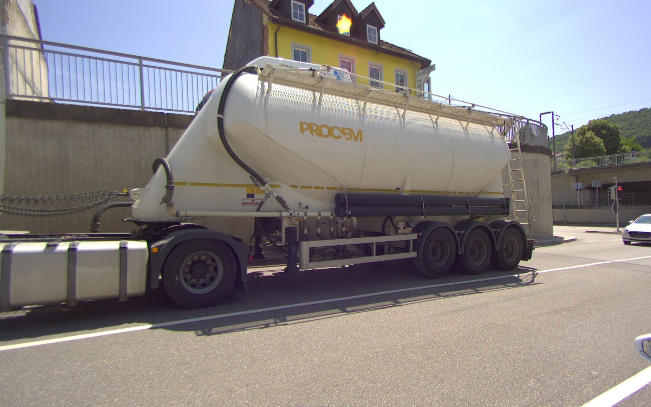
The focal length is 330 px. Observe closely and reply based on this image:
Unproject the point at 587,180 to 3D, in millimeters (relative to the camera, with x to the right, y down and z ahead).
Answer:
(31126, -2977, 40066)

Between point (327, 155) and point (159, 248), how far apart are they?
9.75ft

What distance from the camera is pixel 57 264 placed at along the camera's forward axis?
13.0 feet

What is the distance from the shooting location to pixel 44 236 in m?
4.53

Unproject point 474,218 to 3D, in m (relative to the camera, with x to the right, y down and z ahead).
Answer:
(3.61, 0.29, 8.22)

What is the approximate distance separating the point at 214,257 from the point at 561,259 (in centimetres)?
1003

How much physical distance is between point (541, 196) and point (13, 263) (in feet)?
67.5

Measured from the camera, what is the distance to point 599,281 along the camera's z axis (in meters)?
7.13

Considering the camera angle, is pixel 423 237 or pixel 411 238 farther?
pixel 411 238

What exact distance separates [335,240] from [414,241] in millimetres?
2454

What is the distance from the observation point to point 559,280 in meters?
7.03

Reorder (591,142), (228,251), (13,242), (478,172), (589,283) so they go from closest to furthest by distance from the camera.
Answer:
(13,242), (228,251), (589,283), (478,172), (591,142)

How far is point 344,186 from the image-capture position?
20.9 ft

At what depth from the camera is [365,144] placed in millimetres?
6161

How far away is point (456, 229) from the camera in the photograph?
24.7 ft

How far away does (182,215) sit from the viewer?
17.8ft

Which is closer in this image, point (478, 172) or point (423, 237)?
point (423, 237)

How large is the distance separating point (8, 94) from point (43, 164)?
3.98 ft

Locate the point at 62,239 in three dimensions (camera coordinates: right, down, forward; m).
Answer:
(-3.65, 0.45, 4.59)

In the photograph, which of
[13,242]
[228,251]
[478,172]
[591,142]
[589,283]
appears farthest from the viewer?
[591,142]

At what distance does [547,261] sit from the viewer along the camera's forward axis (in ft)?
31.0

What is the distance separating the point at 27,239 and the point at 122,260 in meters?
1.14

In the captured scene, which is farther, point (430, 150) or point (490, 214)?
point (490, 214)
